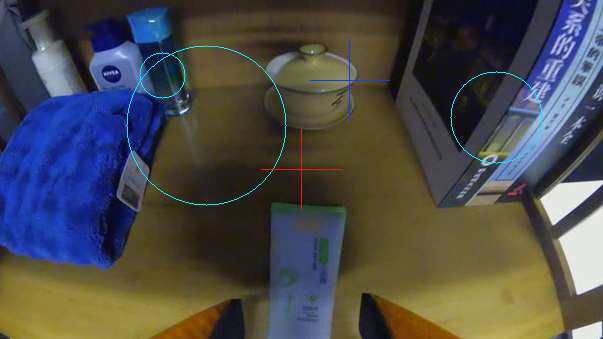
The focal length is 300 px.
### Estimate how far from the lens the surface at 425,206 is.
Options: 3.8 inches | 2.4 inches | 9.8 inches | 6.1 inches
9.8 inches

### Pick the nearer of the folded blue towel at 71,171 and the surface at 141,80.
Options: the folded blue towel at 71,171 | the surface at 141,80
the folded blue towel at 71,171

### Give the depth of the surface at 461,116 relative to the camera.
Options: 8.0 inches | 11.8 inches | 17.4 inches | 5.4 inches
8.0 inches

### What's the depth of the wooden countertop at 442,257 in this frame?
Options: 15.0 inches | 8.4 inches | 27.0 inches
8.4 inches

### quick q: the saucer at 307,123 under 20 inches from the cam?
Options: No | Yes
Yes

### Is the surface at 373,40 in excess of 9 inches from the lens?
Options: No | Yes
Yes

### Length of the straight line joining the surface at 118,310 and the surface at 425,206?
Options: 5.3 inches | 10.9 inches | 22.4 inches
10.9 inches

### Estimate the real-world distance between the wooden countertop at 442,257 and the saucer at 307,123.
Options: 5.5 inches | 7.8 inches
7.8 inches

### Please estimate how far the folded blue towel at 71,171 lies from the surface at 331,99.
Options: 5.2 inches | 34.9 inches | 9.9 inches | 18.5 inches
9.9 inches

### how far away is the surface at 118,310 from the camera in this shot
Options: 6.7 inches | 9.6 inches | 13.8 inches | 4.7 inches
6.7 inches

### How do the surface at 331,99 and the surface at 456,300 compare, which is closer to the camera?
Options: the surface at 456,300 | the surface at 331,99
the surface at 456,300

